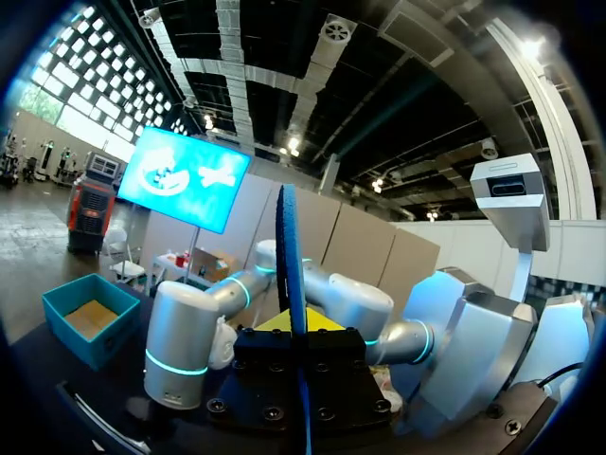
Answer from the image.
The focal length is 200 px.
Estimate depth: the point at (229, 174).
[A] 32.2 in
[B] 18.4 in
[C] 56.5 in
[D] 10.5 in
C
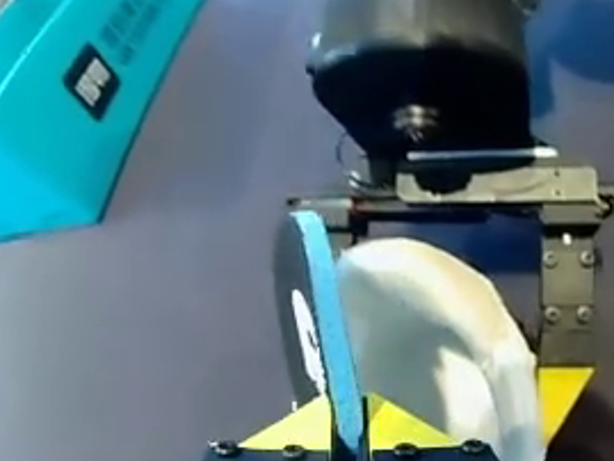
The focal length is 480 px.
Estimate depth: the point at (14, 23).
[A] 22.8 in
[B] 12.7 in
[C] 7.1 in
A
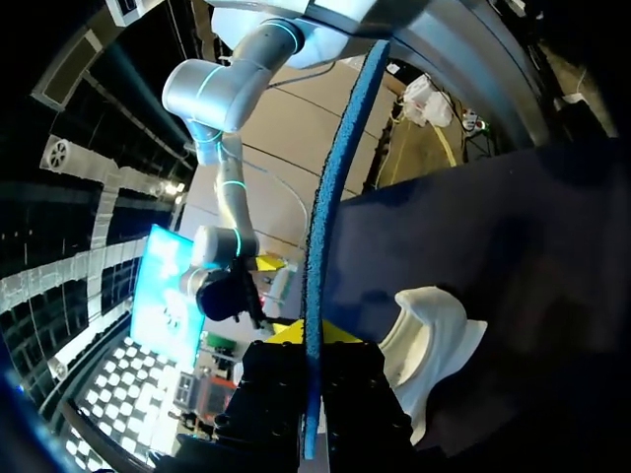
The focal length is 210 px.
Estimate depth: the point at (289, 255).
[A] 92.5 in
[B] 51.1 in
A
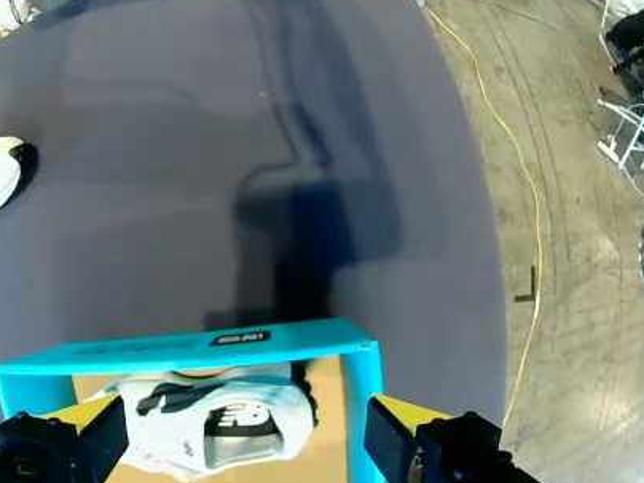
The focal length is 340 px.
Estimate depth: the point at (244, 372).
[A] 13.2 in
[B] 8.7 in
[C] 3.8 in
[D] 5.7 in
A
